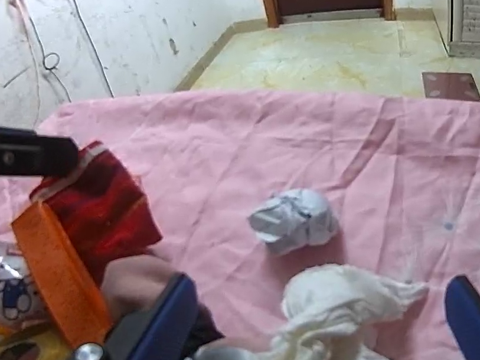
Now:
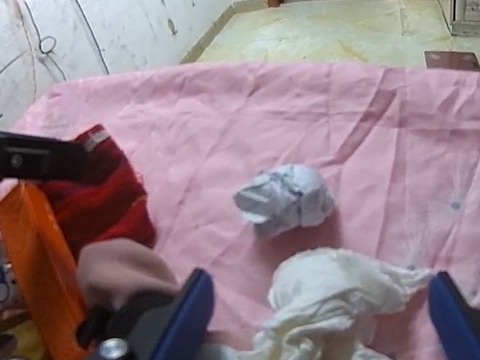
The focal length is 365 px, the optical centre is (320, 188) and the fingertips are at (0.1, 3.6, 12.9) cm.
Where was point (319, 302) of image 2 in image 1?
[328, 310]
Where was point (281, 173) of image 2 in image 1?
[291, 197]
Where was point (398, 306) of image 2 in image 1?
[397, 315]
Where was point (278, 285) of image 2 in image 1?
[290, 296]
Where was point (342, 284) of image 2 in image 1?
[347, 295]
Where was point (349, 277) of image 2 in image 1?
[353, 289]
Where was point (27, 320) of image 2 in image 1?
[47, 330]
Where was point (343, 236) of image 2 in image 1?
[347, 254]
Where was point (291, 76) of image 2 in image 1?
[298, 105]
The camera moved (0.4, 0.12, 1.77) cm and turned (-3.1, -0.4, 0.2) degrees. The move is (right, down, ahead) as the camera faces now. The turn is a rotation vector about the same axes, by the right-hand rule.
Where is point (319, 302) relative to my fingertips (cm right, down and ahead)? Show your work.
In image 1: (328, 310)
Lens distortion: too large to triangulate
Depth by eye ≈ 10.5 cm
Right of the camera = (x - centre x) * depth / focal length = (319 - 320) * 10.5 / 365 = 0.0 cm
Down from the camera = (y - centre y) * depth / focal length = (302 - 188) * 10.5 / 365 = 3.3 cm
From the fingertips = (right, down, depth) - fingertips = (0.0, 3.3, 10.5) - (0.1, 3.6, 12.9) = (-0.1, -0.3, -2.4) cm
Between the fingers? yes
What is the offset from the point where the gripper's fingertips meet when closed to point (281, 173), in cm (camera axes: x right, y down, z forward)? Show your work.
In image 1: (291, 197)
Lens distortion: small
Corrected for the turn = (291, 197) rotated by (3.1, 0.4, -0.2) degrees = (294, 177)
Disparity in x = 294 - 281 = 13 px
Pixels from centre = 294 - 320 = -26 px
Depth = (focal length * move right - pixels from centre * move ahead) / disparity = (365 * 0.4 - (-26) * 1.77) / 13 = (146 - (-46.02)) / 13 = 192.02 / 13 = 14.8 cm
Right of the camera = (x - centre x) * depth / focal length = (281 - 320) * 14.8 / 365 = -1.6 cm
Down from the camera = (y - centre y) * depth / focal length = (173 - 188) * 14.8 / 365 = -0.6 cm
From the fingertips = (right, down, depth) - fingertips = (-1.6, -0.6, 14.8) - (0.1, 3.6, 12.9) = (-1.7, -4.2, 1.9) cm
Between the fingers? no
